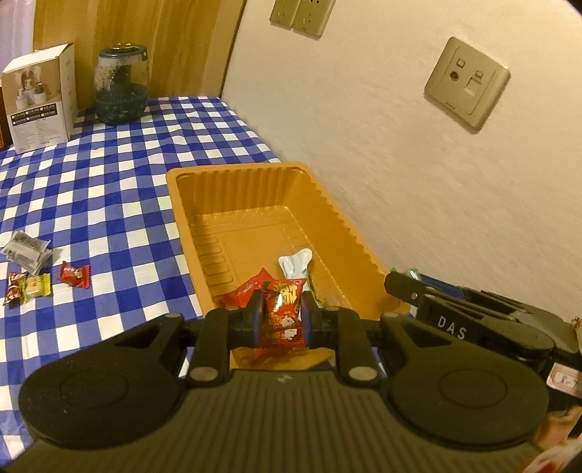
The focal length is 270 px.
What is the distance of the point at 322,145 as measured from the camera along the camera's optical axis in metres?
0.444

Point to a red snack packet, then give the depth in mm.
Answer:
(283, 320), 133 mm

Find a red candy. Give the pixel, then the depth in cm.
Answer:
(74, 275), 23.9 cm

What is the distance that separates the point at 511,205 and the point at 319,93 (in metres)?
0.341

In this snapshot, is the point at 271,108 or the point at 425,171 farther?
the point at 271,108

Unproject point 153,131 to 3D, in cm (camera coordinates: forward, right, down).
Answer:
(49.3, -26.9, -20.4)

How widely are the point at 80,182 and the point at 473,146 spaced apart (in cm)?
56.0

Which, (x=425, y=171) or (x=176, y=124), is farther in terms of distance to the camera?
(x=176, y=124)

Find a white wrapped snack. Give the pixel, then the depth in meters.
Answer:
(296, 262), 0.333 meters

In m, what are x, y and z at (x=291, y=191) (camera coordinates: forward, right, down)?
(0.427, 0.014, -0.060)

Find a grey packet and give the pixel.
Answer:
(27, 251)

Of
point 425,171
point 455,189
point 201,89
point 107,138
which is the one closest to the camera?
point 455,189

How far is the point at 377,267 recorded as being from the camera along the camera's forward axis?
313mm

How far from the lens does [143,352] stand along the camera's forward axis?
6.3cm

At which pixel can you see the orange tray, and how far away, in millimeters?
(236,175), 370 millimeters

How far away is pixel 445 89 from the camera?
9.68 inches

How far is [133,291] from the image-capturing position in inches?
10.62

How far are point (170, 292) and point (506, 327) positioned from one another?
12.14 inches

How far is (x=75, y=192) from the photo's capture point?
332mm

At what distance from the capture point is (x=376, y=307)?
1.018 feet

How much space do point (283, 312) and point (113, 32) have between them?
66.5cm

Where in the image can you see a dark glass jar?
[122, 89]

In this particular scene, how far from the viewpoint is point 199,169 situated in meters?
0.342
